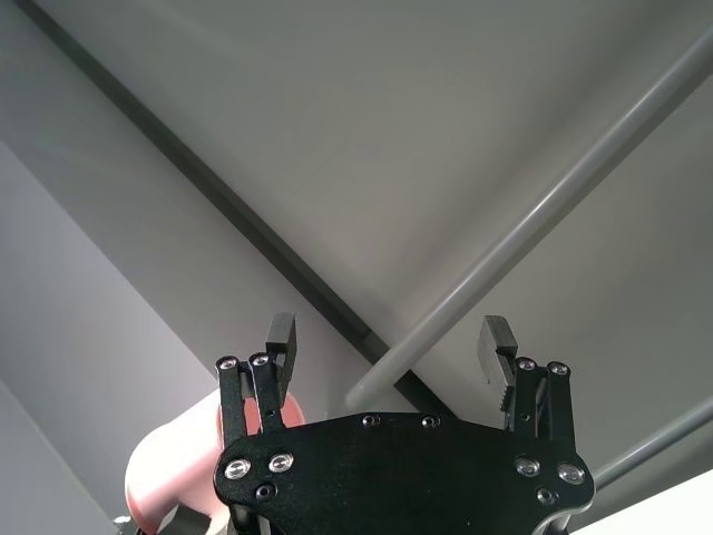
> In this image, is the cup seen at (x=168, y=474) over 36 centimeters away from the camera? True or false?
False
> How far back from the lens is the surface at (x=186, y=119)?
The depth is 109.6 centimeters.
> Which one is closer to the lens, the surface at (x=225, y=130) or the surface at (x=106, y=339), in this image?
It's the surface at (x=106, y=339).
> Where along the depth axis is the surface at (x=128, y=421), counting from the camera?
The camera is 86.1 centimeters from the surface at (x=128, y=421).
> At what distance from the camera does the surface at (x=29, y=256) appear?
Roughly 86.7 centimeters from the viewpoint.
